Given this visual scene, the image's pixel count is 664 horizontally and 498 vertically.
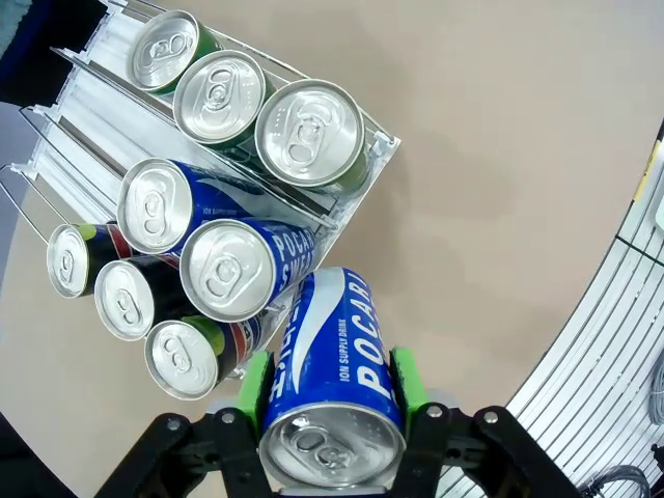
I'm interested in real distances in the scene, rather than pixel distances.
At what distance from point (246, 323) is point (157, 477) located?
0.561 ft

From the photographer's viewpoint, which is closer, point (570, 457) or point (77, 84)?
point (77, 84)

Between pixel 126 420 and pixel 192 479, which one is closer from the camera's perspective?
pixel 192 479

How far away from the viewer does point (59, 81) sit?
32.4cm

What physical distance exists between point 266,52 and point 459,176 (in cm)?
20.6

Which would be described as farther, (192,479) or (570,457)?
(570,457)

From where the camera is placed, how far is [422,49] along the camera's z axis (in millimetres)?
289

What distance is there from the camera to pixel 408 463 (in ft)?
0.271

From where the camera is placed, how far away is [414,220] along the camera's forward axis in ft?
1.006

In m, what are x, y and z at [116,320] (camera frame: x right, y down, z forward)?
(-0.143, 0.044, 0.216)

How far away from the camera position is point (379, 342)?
6.12 inches

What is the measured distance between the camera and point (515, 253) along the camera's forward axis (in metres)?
0.298

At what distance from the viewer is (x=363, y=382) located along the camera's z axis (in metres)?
0.118

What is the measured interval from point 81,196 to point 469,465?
0.423 meters

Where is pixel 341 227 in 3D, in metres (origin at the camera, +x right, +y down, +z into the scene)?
(0.007, -0.021, 0.309)

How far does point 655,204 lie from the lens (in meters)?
0.390

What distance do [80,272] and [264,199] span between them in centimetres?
16.1

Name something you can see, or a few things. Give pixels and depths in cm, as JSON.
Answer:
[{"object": "dispenser", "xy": [63, 145], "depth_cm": 34.1}, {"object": "blue can", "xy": [335, 384], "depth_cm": 11.4}]
